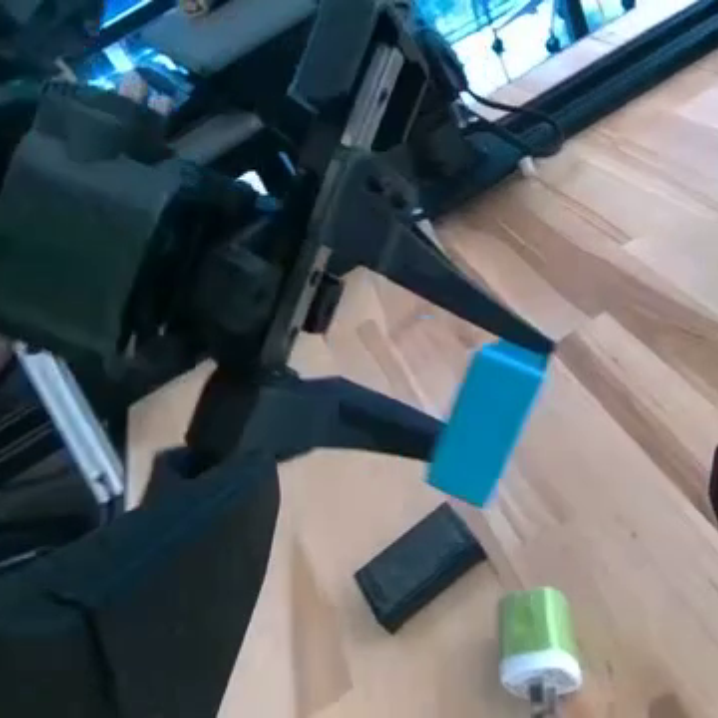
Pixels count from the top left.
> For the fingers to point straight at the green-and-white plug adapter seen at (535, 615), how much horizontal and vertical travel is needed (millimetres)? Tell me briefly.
The move is 25 millimeters to the right and 137 millimeters down.
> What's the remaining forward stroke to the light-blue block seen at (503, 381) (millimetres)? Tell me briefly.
41 millimeters ahead.
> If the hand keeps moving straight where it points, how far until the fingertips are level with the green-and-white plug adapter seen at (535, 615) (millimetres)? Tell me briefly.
117 millimeters or so.
